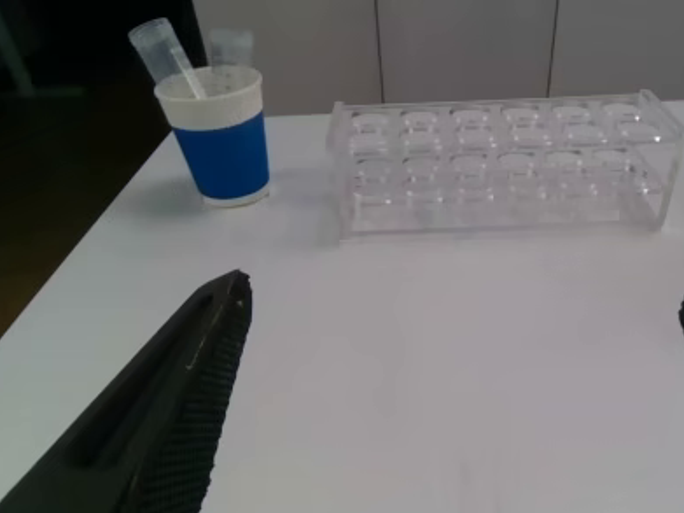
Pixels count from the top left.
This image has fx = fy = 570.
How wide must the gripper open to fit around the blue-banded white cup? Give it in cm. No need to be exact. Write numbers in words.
six centimetres

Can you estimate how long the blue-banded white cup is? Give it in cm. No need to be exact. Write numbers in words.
ten centimetres

